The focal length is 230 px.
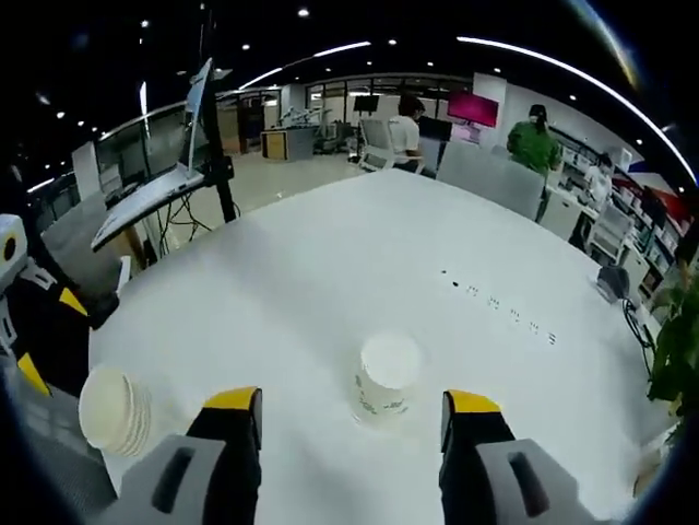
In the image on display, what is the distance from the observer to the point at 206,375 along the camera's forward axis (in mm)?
220

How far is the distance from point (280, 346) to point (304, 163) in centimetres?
455.6

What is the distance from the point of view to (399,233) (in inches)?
18.97

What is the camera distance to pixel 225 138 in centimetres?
434.1

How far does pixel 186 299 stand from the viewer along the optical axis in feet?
1.030

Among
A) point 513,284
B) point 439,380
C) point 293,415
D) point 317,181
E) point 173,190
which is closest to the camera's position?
point 293,415

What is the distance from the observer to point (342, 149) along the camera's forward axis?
4728 millimetres

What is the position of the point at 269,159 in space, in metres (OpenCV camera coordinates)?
(-1.879, -2.806, 4.548)

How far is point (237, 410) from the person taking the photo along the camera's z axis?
71 millimetres

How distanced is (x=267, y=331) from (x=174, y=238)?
2408mm

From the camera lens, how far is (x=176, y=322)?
0.276m

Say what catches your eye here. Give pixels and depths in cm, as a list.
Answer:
- single cup [386, 378]: 15.2 cm

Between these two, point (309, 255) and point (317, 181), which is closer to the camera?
point (309, 255)

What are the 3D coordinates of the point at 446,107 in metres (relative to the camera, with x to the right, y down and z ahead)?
(1.994, -3.597, 3.469)

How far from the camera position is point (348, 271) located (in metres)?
0.376

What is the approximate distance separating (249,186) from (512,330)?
3599 mm

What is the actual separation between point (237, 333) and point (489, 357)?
336mm

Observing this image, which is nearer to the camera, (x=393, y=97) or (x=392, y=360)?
(x=392, y=360)
